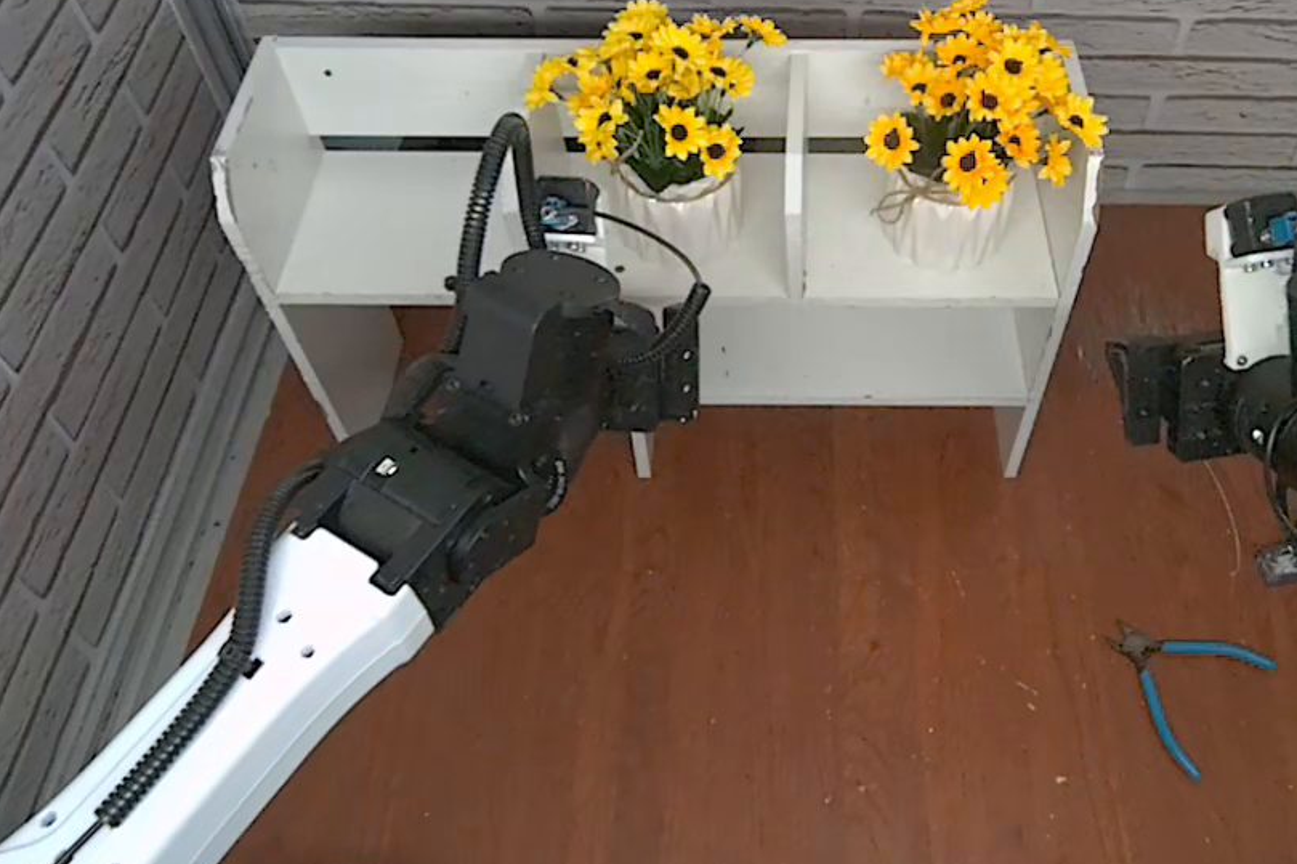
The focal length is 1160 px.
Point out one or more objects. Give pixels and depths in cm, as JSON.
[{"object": "blue handled pliers", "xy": [1143, 653], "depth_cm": 91.7}]
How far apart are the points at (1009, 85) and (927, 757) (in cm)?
50.0
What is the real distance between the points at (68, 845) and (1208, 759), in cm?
74.9
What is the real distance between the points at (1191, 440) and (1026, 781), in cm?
35.1
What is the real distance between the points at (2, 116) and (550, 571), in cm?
52.4
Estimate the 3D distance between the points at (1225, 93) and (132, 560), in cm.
111.2
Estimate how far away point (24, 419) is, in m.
0.845
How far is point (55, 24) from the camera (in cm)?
88.0
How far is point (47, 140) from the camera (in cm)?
86.7
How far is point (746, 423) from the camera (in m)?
1.055
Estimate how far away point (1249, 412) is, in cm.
61.6
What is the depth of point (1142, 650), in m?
0.917
